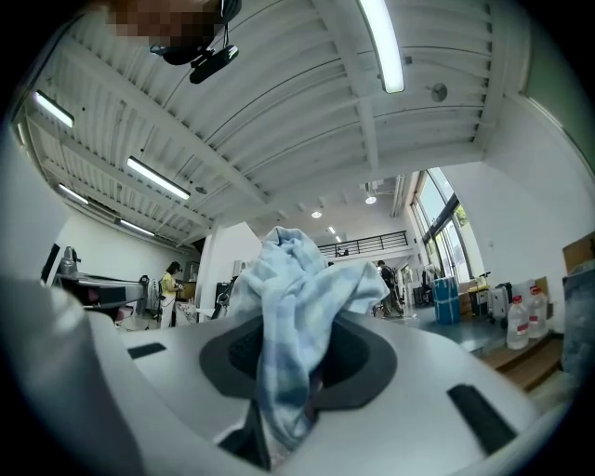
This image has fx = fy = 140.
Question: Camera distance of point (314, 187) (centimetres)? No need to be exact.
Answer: 218 cm.

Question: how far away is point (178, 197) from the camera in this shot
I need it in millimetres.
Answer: 2435 mm.

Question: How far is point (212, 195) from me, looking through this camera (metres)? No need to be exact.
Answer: 2.52 m.

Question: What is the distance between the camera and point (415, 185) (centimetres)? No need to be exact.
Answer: 446 cm.

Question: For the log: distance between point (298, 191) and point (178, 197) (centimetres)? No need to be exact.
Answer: 266 cm.

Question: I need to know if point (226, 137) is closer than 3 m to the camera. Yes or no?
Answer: Yes.

